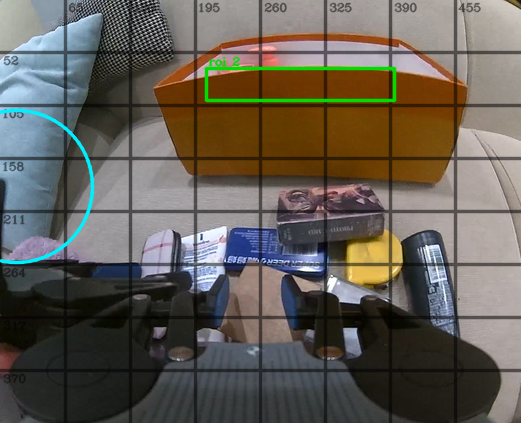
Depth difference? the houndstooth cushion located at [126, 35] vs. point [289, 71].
5.6 in, approximately.

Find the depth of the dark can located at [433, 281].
It's roughly 6.2 in from the lens.

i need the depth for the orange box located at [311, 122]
8.2 in or so.

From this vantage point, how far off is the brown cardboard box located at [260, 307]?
Estimated at 6.2 in.

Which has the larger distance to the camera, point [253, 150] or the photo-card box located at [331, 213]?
Point [253, 150] sits farther back.

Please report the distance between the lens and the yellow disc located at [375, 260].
That's 7.3 in.

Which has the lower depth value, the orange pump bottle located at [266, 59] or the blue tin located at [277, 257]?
Going with the blue tin.

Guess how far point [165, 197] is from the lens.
Approximately 11.5 in.

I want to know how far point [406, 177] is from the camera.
Its depth is about 9.2 in.

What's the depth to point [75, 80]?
Roughly 11.6 in.

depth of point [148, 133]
Point [148, 133] sits about 15.8 in away.

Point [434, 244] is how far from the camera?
Roughly 6.8 in from the viewpoint.

